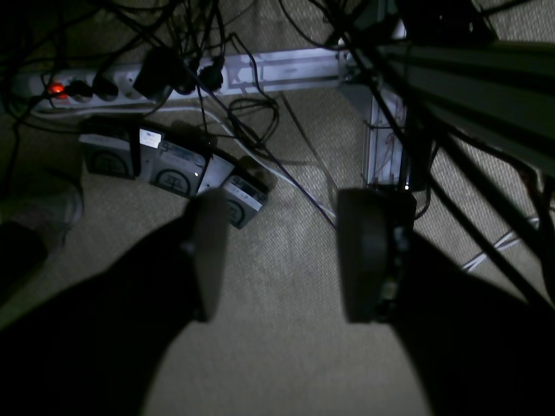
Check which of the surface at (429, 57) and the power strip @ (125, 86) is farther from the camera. the power strip @ (125, 86)
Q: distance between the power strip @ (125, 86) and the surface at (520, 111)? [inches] 19.6 inches
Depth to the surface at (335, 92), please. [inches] 22.3 inches
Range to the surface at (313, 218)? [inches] 27.0 inches
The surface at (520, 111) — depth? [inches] 7.7 inches
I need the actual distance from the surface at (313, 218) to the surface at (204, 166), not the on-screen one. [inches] 9.9 inches
